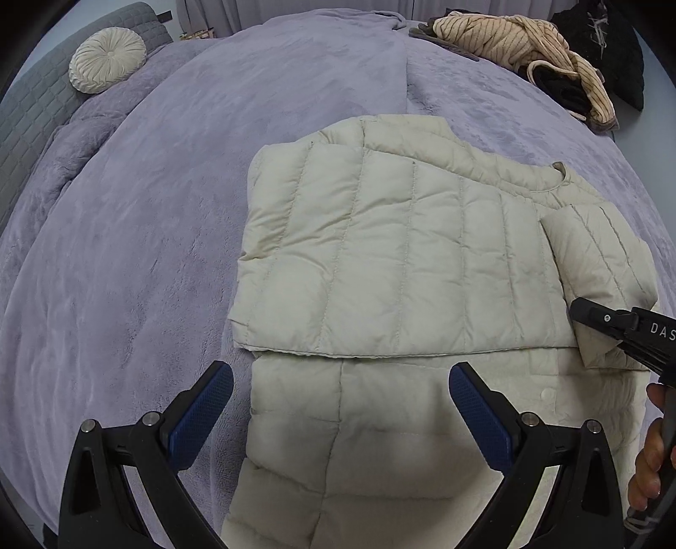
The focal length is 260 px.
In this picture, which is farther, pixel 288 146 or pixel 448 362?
pixel 288 146

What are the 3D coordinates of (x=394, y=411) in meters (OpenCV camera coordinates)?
(0.029, 0.066, 0.126)

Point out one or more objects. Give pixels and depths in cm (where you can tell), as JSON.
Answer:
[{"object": "bed", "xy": [148, 254], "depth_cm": 18.7}, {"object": "grey quilted headboard", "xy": [38, 110]}, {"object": "round pleated cream cushion", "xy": [108, 59]}, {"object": "cream quilted puffer jacket", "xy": [380, 254], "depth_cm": 16.3}, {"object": "striped beige garment", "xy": [519, 47]}]

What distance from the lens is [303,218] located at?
173 mm

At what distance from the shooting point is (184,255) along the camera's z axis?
0.186m

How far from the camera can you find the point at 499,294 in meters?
0.153

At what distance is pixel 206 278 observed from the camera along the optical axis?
0.181 metres

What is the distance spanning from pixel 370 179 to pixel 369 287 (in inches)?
3.14

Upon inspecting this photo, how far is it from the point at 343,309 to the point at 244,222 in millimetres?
116

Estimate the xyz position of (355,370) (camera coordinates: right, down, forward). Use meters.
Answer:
(0.008, 0.045, 0.136)

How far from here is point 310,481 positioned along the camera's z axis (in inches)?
4.28

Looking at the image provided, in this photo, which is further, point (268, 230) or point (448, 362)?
point (268, 230)

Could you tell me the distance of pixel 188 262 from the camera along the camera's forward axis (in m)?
0.185

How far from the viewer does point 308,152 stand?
7.11 inches

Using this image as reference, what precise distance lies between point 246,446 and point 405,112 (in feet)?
1.201

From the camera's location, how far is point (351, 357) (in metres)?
0.139

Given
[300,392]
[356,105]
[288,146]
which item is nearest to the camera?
[300,392]

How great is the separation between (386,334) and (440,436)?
0.067m
